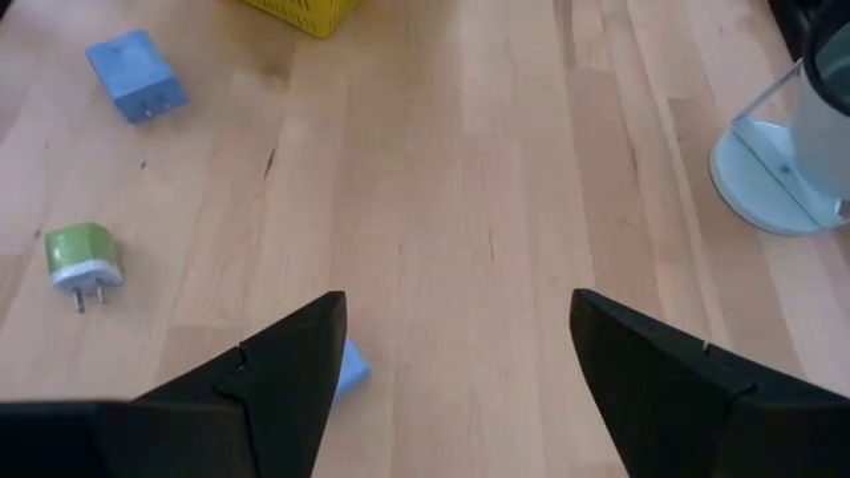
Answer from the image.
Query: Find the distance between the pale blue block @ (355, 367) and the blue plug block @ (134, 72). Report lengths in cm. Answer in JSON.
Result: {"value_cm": 26.1}
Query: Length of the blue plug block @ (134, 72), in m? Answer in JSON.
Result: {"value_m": 0.060}
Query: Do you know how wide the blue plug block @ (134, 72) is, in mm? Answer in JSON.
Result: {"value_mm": 43}
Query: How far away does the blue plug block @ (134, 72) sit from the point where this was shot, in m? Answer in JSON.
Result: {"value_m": 0.303}
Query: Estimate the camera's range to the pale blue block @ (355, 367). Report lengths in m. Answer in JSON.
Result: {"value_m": 0.241}
